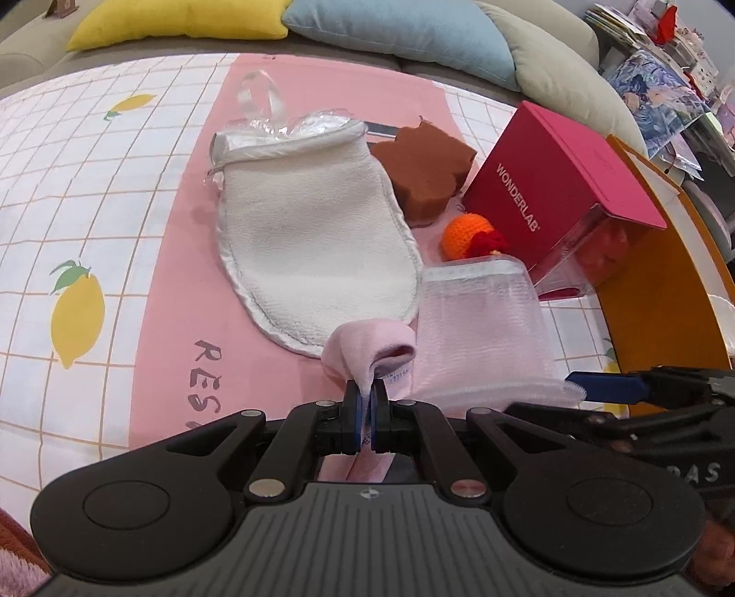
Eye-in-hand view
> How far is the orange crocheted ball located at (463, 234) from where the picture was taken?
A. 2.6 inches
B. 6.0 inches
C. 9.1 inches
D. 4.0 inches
C. 9.1 inches
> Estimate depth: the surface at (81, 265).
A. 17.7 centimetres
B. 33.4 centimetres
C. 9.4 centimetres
A. 17.7 centimetres
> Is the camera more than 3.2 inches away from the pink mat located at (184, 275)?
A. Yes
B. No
A. Yes
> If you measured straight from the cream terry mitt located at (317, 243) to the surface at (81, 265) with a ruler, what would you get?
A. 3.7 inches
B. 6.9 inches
B. 6.9 inches
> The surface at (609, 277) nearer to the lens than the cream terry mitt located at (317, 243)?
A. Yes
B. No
B. No
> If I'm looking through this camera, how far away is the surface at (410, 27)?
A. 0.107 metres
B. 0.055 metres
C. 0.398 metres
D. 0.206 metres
C. 0.398 metres
